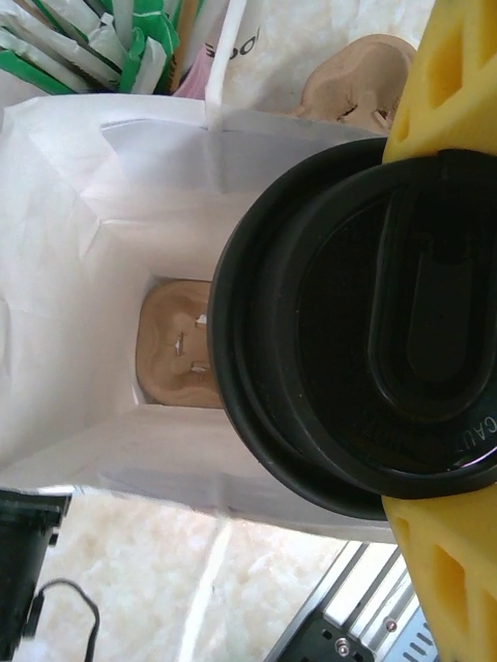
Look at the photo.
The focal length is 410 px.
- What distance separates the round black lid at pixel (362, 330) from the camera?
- ~8.0 cm.
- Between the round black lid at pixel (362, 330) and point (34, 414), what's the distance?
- ~17.0 cm.
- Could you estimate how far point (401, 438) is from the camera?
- ~8.0 cm.
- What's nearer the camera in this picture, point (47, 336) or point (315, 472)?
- Point (315, 472).
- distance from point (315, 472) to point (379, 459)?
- ~1.8 cm.
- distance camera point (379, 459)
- ~7.8 cm.
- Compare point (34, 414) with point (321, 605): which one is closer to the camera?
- Point (34, 414).
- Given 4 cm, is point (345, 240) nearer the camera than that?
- No.
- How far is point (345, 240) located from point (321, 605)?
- ~40.8 cm.
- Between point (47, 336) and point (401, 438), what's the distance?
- ~17.9 cm.
